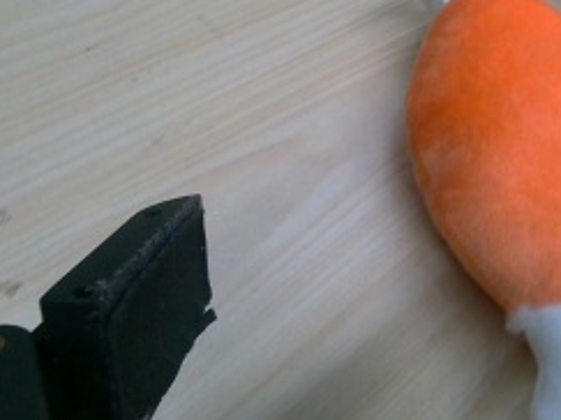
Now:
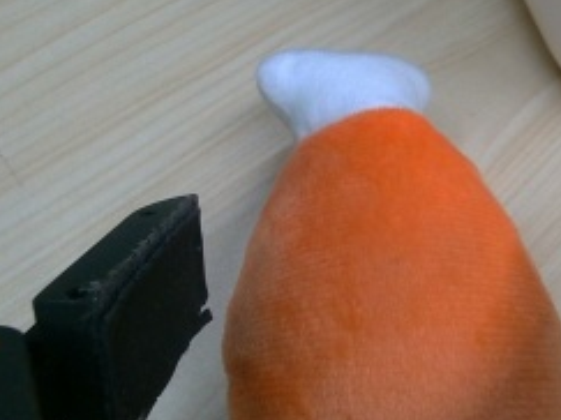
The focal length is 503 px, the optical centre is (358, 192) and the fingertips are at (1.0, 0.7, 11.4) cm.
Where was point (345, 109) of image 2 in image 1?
out of view
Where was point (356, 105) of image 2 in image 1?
out of view
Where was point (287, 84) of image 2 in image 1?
out of view
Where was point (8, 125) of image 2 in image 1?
[205, 1]
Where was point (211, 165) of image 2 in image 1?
[357, 38]
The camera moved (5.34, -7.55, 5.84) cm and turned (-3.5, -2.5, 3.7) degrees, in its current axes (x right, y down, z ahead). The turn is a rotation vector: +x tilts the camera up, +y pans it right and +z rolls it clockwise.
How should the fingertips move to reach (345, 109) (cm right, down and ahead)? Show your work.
In image 1: out of view, so can't triangulate
Depth by eye ≈ 13.0 cm
Right of the camera = (x − centre x) × depth / focal length = (345 − 358) × 13.0 / 503 = -0.3 cm
Down from the camera = (y − centre y) × depth / focal length = (109 − 192) × 13.0 / 503 = -2.1 cm
From the fingertips = (right, down, depth) − fingertips = (-0.3, -2.1, 13.0) − (1.0, 0.7, 11.4) = (-1.3, -2.8, 1.6) cm
If I closed now, would that point be between the fingertips? no
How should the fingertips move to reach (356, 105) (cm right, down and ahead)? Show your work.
In image 1: out of view, so can't triangulate
Depth by eye ≈ 13.0 cm
Right of the camera = (x − centre x) × depth / focal length = (356 − 358) × 13.0 / 503 = -0.1 cm
Down from the camera = (y − centre y) × depth / focal length = (105 − 192) × 13.0 / 503 = -2.2 cm
From the fingertips = (right, down, depth) − fingertips = (-0.1, -2.2, 13.0) − (1.0, 0.7, 11.4) = (-1.1, -2.9, 1.6) cm
If I closed now, would that point be between the fingertips? no
